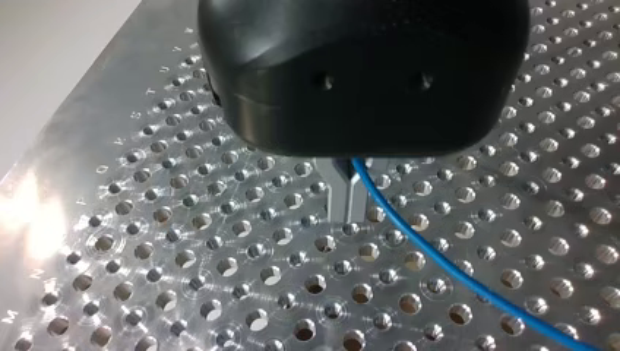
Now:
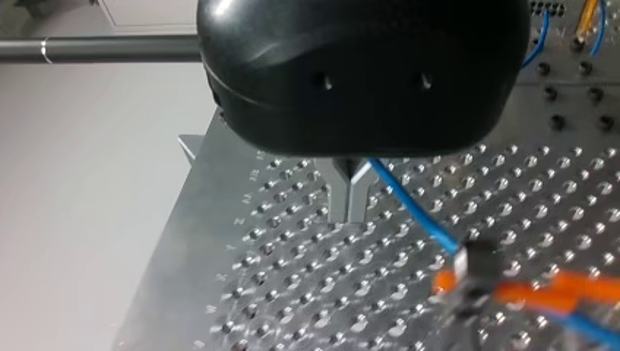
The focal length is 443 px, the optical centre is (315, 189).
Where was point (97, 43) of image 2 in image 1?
out of view
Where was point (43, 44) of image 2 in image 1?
out of view
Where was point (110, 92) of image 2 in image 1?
out of view
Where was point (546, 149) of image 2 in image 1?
out of view
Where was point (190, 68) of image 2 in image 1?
out of view
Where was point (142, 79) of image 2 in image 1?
out of view
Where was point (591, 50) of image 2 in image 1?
out of view
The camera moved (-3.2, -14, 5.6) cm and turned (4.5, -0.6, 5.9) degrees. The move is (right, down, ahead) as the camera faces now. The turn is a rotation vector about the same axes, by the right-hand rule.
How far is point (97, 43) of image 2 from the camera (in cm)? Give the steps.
In image 1: out of view, so can't triangulate
Depth ≈ 50.2 cm
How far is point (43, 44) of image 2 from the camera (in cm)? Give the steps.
In image 1: out of view, so can't triangulate
Depth ≈ 50.6 cm
